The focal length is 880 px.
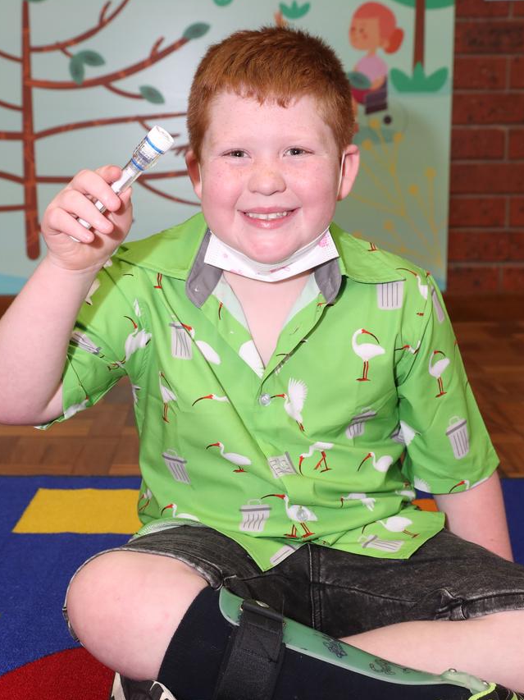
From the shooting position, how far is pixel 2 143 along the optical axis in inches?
87.6

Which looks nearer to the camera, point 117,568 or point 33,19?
point 117,568

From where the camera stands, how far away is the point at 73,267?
0.70 metres

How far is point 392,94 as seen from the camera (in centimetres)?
224

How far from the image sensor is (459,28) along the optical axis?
2.33 meters

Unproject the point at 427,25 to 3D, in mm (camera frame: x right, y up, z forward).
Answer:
(418, 819, 2208)

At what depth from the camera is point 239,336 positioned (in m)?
0.79

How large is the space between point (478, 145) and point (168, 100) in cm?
86

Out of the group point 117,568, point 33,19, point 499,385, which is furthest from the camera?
point 33,19

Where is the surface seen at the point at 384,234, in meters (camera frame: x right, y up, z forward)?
(0.32, 0.31, 2.31)

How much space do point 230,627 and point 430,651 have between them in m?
0.17

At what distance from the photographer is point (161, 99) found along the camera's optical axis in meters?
2.21

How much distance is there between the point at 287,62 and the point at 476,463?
0.42m

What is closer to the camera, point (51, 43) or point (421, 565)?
point (421, 565)

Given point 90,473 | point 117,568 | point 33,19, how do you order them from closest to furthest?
1. point 117,568
2. point 90,473
3. point 33,19

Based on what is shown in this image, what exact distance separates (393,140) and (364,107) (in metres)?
0.11

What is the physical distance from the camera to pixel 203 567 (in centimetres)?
71

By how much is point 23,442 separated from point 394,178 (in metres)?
1.24

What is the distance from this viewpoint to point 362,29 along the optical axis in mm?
2198

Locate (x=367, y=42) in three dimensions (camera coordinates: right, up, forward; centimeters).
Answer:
(27, 77, 221)

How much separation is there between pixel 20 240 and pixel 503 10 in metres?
1.41

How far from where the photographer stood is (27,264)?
2274 mm

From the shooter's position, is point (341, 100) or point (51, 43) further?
point (51, 43)
